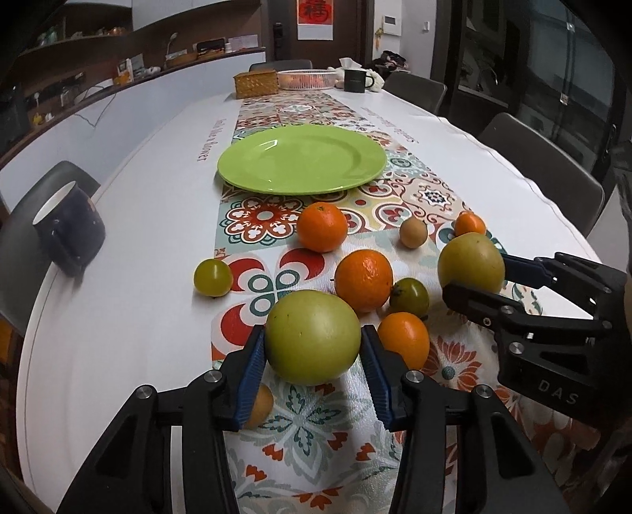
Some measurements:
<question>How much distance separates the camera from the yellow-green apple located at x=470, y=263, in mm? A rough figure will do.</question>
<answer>124 mm.</answer>
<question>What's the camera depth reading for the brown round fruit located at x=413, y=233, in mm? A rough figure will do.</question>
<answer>186 mm.</answer>
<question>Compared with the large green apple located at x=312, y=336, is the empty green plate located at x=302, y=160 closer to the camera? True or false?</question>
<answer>False.</answer>
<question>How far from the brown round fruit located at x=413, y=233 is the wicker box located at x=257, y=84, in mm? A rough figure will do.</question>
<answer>834 mm.</answer>
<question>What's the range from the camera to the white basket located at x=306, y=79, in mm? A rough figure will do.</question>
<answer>702 mm.</answer>
